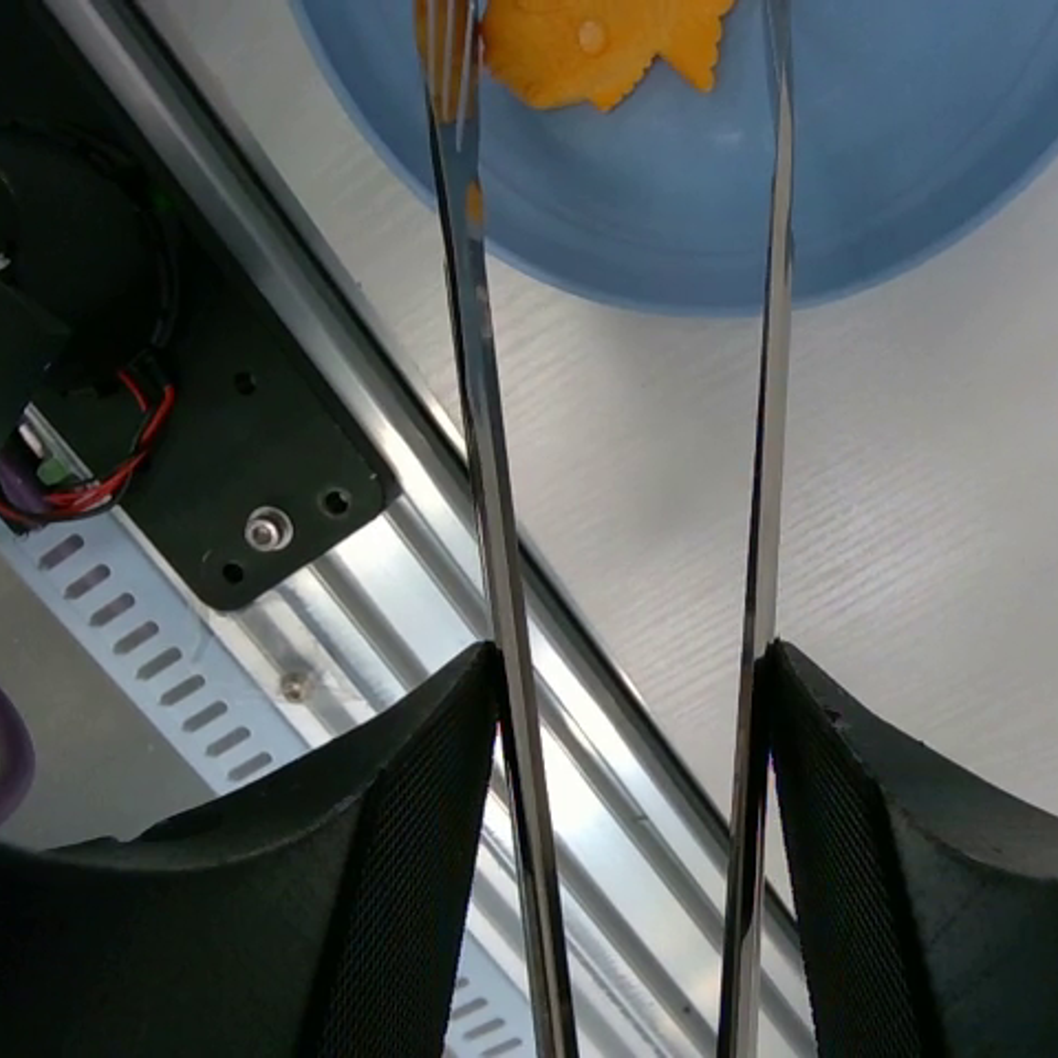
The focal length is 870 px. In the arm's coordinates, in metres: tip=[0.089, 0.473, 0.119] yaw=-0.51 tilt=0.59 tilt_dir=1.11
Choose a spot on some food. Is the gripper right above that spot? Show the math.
Food: pixel (558, 54)
Where the gripper would land: (645, 503)
Gap right in the image ≈ -0.020 m
Gap up in the image ≈ 0.112 m
Image right, in the arm's axes = (cos(yaw), sin(yaw)) = (cos(-0.51), sin(-0.51)) = (0.873, -0.488)
Image up, in the arm's axes = (-sin(yaw), cos(yaw)) = (0.488, 0.873)
Move = gap right × image right + gap up × image up = -0.020 × (0.873, -0.488) + 0.112 × (0.488, 0.873) = (0.037, 0.108) m
Goal = tip + move = (0.089, 0.473) + (0.037, 0.108) = (0.126, 0.581) m
Distance to move = √(0.037² + 0.108²) = 0.114 m
Lined up (within 0.02 m)? 0.114 ≥ 0.02, so no
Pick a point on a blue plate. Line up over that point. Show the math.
Blue plate: pixel (937, 104)
Where the gripper would land: (645, 503)
Gap right in the image ≈ 0.070 m
Gap up in the image ≈ 0.104 m
Image right, in the arm's axes = (cos(yaw), sin(yaw)) = (cos(-0.51), sin(-0.51)) = (0.873, -0.488)
Image up, in the arm's axes = (-sin(yaw), cos(yaw)) = (0.488, 0.873)
Move = gap right × image right + gap up × image up = 0.070 × (0.873, -0.488) + 0.104 × (0.488, 0.873) = (0.112, 0.057) m
Goal = tip + move = (0.089, 0.473) + (0.112, 0.057) = (0.201, 0.530) m
Distance to move = √(0.112² + 0.057²) = 0.126 m
Lined up to begin with (within 0.02 m)? 0.126 ≥ 0.02, so no
